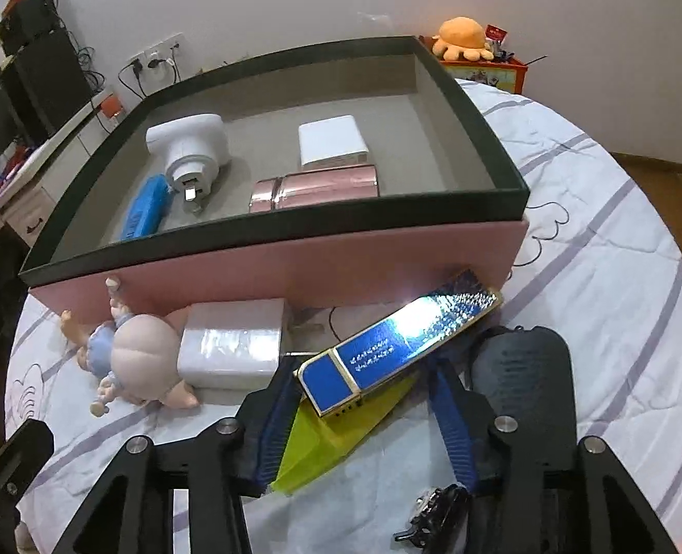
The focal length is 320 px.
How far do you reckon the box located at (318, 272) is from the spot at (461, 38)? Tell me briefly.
I'd say 0.978 meters.
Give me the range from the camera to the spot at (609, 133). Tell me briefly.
It's 1.063 meters away.
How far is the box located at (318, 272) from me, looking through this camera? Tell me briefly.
It's 0.123 meters away.
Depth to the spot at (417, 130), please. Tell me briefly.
It's 0.218 meters away.
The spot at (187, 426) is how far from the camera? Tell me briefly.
Estimated at 0.122 meters.
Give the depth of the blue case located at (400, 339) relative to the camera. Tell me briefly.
It's roughly 0.106 meters from the lens.
